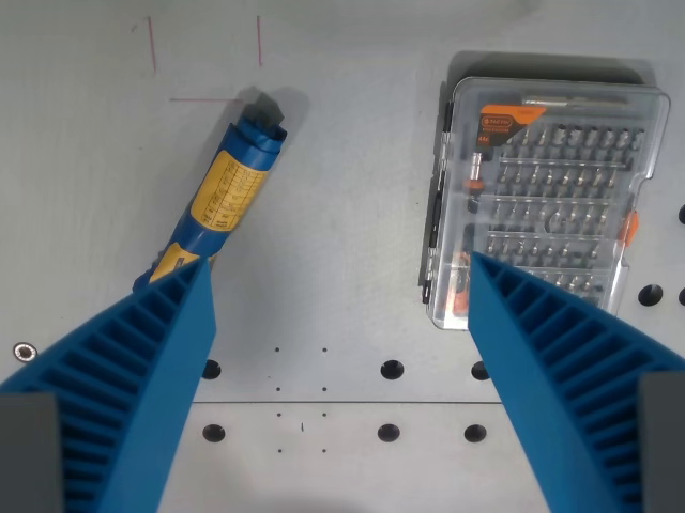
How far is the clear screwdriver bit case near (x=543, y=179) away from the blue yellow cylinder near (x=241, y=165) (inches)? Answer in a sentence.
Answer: The segment joining the clear screwdriver bit case near (x=543, y=179) and the blue yellow cylinder near (x=241, y=165) has a length of 7.6 inches.
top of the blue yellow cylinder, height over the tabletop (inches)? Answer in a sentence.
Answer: Measured up from the tabletop, the highest point of the blue yellow cylinder is at 1.4 inches.
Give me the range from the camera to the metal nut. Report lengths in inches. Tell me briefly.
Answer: The metal nut sits 19.3 inches from the camera.
